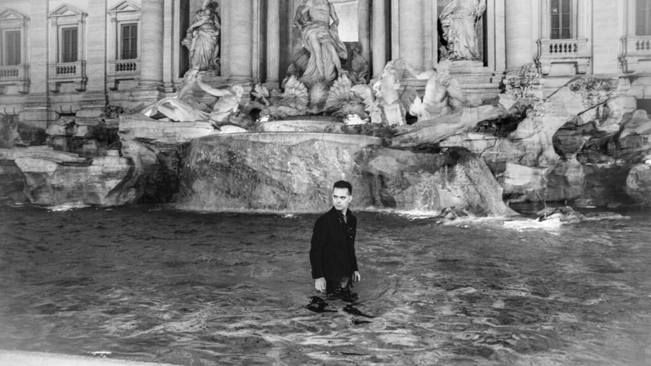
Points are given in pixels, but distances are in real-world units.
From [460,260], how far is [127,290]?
124 inches

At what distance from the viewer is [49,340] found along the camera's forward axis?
294 centimetres

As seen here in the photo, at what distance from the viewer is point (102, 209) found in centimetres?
995

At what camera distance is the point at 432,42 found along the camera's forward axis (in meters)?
14.9

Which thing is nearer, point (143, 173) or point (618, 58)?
point (143, 173)

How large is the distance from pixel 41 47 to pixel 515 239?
19.5 m

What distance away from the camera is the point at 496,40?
15000mm

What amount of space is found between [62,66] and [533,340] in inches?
804

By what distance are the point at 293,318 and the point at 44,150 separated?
10.1 m

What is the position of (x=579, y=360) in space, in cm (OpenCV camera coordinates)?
(136, 95, 269)

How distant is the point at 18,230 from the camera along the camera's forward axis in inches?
286

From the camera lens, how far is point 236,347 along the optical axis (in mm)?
2906

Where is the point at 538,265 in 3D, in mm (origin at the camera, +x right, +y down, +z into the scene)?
(2045, 792, 4836)

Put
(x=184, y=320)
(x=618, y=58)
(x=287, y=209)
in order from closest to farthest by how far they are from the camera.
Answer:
(x=184, y=320) < (x=287, y=209) < (x=618, y=58)

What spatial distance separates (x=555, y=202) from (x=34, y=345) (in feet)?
31.7

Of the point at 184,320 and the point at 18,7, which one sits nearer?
the point at 184,320

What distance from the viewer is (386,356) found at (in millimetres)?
2771

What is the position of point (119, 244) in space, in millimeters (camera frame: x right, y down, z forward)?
(-2504, 752, 6102)

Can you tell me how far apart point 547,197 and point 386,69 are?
4.81 metres

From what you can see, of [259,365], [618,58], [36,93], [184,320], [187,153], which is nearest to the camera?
[259,365]

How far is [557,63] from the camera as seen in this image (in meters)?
15.1

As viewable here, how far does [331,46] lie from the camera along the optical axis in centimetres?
1480

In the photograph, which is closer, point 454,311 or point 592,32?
point 454,311
